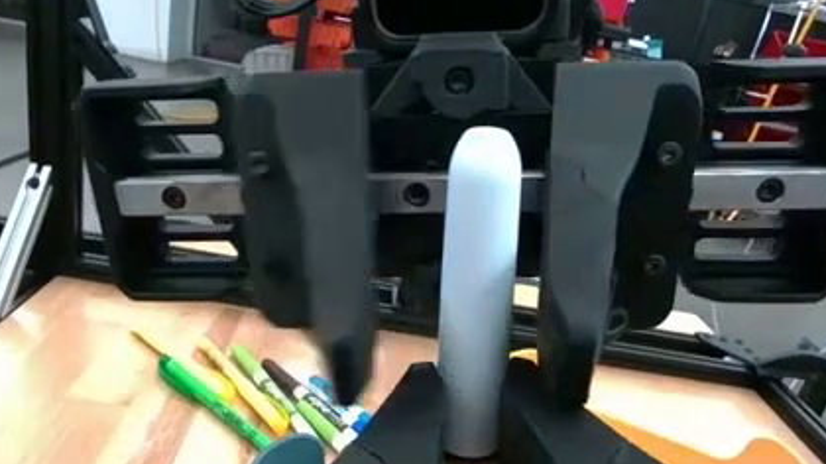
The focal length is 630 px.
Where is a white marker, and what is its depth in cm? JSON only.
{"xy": [484, 170], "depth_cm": 9.3}
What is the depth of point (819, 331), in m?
3.146
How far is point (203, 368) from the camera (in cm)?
49.8
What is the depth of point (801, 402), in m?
0.625
